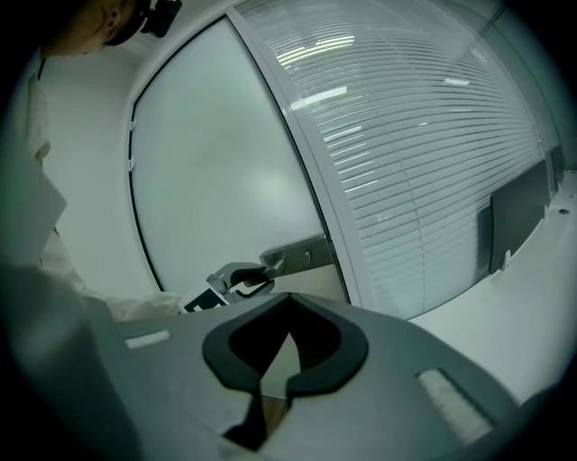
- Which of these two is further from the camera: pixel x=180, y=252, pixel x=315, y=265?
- Pixel x=180, y=252
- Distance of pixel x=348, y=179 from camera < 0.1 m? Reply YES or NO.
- NO
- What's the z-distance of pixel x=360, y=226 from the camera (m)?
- 0.266 m
